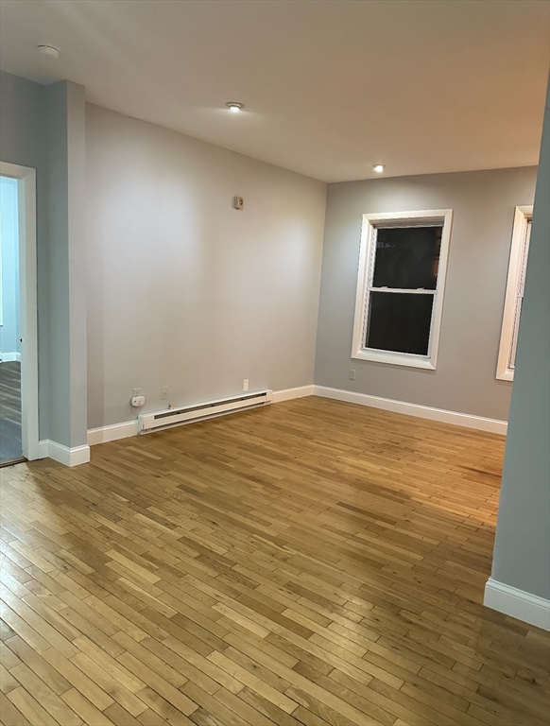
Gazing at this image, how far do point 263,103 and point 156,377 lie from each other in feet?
8.05

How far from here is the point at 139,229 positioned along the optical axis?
4.31 meters

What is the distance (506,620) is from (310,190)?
502 cm

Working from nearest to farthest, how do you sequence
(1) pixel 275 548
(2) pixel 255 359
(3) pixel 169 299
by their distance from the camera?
1. (1) pixel 275 548
2. (3) pixel 169 299
3. (2) pixel 255 359

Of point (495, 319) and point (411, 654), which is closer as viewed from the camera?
point (411, 654)

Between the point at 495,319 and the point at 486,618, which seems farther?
the point at 495,319

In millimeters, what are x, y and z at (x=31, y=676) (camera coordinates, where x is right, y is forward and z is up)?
(-868, 1801, -1117)

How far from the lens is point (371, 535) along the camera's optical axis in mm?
2977

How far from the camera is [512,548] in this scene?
7.38ft

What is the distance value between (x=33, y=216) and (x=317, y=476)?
9.15 ft

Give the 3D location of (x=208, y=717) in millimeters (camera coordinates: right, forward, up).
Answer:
(-218, 1654, -1163)

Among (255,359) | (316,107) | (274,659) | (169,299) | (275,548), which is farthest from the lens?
(255,359)

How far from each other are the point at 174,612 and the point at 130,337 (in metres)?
2.67

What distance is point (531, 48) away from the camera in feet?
8.46

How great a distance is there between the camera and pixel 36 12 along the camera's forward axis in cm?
249

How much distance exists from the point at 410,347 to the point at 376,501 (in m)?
2.89

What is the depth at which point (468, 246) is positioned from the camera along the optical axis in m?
5.32

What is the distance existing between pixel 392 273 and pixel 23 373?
4143 millimetres

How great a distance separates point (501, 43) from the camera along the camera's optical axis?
2529 mm

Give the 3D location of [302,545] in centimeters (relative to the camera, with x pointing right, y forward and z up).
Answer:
(16, 281, -102)

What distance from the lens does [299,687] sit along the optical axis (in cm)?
180

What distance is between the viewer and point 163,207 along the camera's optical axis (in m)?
4.48

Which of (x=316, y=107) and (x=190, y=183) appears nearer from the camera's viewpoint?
(x=316, y=107)
